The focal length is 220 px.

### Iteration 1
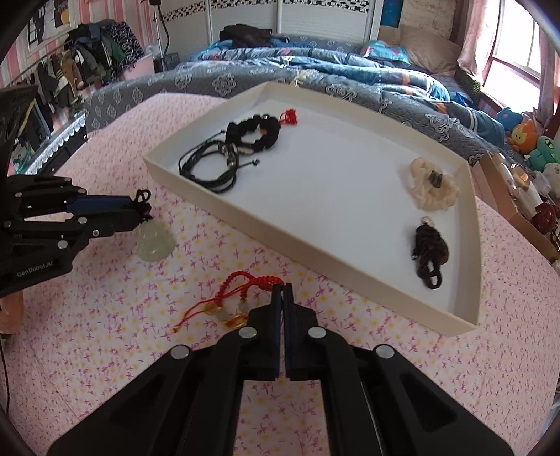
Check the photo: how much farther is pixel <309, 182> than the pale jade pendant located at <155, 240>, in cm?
5.7 centimeters.

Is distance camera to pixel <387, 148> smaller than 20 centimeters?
No.

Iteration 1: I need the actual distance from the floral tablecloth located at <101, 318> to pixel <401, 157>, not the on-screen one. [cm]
37.1 centimeters.

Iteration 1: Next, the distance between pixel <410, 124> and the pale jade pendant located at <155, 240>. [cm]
58.7 centimeters.


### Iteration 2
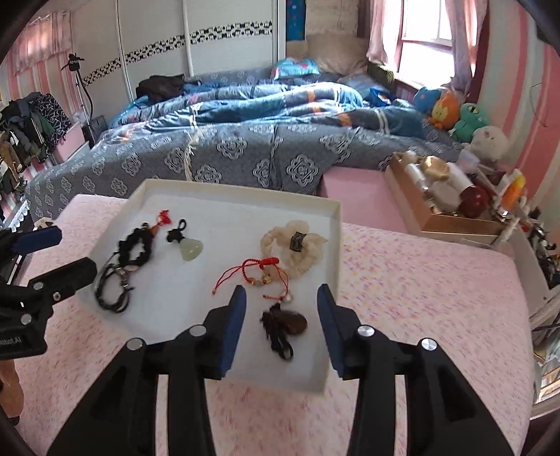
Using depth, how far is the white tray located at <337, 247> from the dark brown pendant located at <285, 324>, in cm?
10.5 centimeters.

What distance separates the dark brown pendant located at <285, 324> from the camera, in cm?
19.3 centimeters.


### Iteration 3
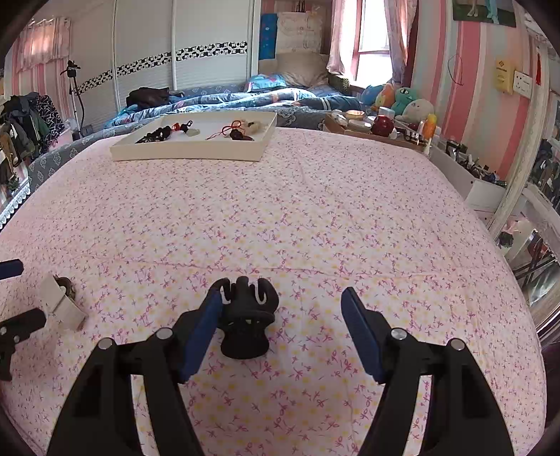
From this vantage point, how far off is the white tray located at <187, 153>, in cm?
33.9 centimeters.

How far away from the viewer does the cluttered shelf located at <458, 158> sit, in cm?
49.9 centimeters.

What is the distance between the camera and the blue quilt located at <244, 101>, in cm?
124.4 centimeters.

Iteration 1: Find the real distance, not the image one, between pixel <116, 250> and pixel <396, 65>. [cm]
215.2 centimeters.


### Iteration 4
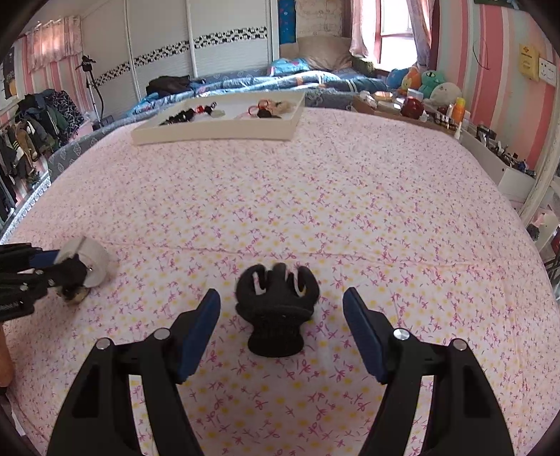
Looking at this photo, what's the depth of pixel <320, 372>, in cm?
10.5 centimeters.

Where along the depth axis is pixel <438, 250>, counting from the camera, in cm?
16.3 centimeters.

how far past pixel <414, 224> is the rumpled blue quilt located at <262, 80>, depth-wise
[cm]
113.5 centimeters.


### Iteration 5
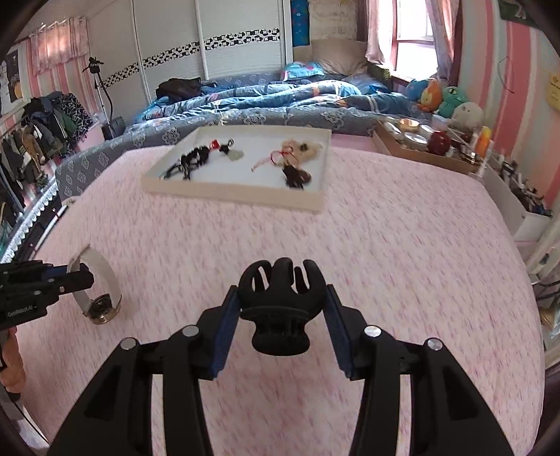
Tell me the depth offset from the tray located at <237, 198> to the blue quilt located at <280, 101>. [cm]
85.1 centimeters.

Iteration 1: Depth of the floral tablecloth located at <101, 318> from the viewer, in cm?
12.5 centimeters.

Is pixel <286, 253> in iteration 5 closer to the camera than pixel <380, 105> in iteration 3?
Yes.

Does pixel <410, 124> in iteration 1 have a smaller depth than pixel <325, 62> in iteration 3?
Yes.

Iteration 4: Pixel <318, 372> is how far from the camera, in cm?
10.5 centimeters.

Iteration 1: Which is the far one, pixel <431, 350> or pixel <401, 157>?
Pixel <401, 157>.

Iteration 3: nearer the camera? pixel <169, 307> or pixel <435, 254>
Pixel <169, 307>.

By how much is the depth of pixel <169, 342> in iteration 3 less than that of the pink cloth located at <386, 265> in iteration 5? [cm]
17.2 centimeters.

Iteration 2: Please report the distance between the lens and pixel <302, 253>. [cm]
25.3 centimeters.

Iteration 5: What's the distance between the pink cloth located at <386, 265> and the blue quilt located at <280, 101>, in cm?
123.8 centimeters.

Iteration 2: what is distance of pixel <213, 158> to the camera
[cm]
56.2 centimeters.

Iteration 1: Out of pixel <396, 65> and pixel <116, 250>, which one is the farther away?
Pixel <396, 65>.

